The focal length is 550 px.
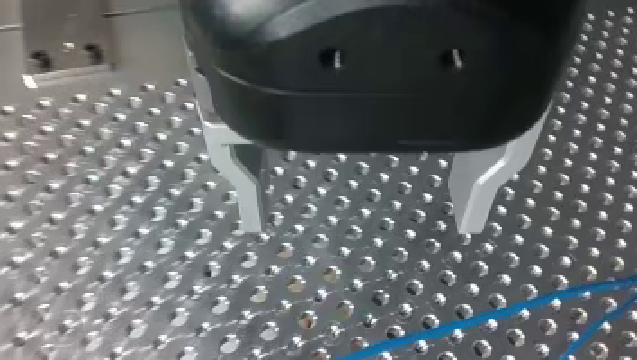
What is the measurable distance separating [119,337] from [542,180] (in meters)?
0.257

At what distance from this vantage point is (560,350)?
28.0 centimetres

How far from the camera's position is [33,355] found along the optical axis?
0.249 metres

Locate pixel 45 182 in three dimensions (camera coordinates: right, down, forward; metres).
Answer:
(-0.148, 0.002, 0.299)

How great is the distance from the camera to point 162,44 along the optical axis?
1.198 ft

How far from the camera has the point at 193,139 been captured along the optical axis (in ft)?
1.070

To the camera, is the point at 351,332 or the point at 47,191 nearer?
the point at 351,332

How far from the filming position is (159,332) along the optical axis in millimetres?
262

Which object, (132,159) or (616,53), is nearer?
(132,159)

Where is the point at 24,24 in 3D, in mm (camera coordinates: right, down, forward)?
(-187, -99, 353)

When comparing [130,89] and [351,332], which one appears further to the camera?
[130,89]

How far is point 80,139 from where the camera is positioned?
1.039 ft

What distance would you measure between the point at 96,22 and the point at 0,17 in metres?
0.061

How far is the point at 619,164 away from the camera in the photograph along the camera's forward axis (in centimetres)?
35.3

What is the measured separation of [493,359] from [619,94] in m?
0.228

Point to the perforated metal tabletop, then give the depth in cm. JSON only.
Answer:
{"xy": [112, 260], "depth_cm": 27.9}

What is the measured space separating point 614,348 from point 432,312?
0.097 m

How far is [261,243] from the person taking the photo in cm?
29.4
